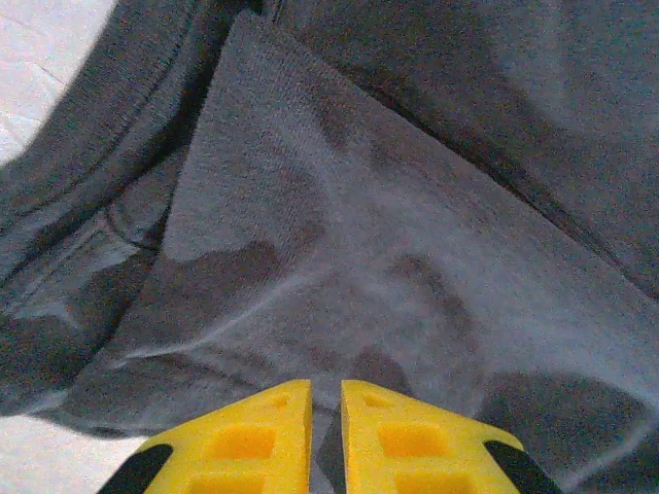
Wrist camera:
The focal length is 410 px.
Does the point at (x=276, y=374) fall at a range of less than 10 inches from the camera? Yes.
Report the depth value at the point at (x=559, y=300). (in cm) Roughly 12.3 centimeters.
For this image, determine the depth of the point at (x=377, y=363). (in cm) Roughly 14.0 centimeters.
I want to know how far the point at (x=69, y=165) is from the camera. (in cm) Roughly 11.7 centimeters.
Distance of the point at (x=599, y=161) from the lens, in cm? Roughly 13.3 centimeters.
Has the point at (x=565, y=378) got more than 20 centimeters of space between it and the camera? No.
